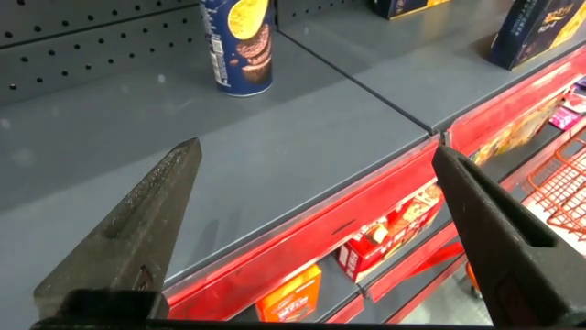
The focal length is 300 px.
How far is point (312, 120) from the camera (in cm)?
27.5
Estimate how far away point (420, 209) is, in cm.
57.4
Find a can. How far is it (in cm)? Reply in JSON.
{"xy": [236, 18], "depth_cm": 24.9}
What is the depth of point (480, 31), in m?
0.416
